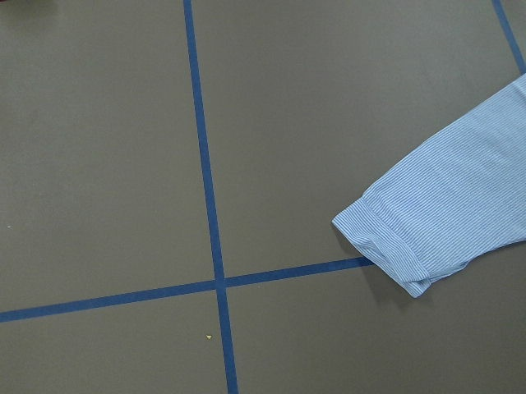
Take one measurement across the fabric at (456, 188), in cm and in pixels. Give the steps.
True size ≈ 13.6 cm
Opposite edges: (425, 142), (496, 247)
Apparent size = √((496 − 425)² + (247 − 142)²) = 127 px
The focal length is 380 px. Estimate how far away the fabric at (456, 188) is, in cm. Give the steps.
Depth = focal length × true size ÷ apparent size = 380 × 13.6 ÷ 127 = 40.7 cm
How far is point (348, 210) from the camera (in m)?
0.413
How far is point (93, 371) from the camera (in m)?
0.374
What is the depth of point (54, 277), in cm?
39.7
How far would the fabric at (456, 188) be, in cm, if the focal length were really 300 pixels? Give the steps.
Depth = focal length × true size ÷ apparent size = 300 × 13.6 ÷ 127 = 32.1 cm
